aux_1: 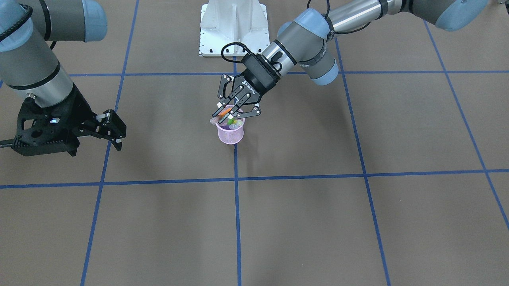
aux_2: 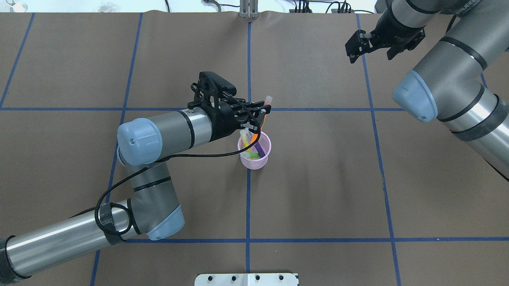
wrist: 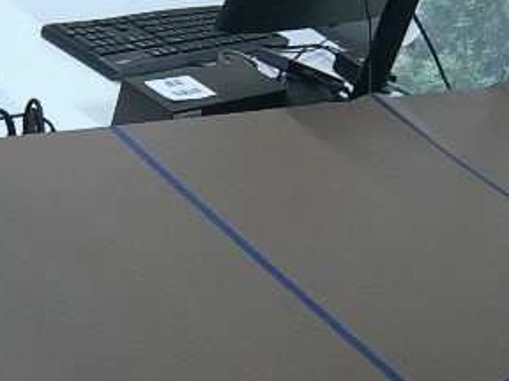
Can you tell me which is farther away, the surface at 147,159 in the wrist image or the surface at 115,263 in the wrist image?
The surface at 147,159 in the wrist image.
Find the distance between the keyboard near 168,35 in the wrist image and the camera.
About 1234 millimetres.
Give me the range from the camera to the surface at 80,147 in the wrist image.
About 697 millimetres.
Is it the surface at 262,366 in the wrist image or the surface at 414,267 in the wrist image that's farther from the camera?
The surface at 414,267 in the wrist image.
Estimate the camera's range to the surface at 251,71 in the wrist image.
About 1088 millimetres.
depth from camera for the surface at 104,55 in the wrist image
About 1104 millimetres.
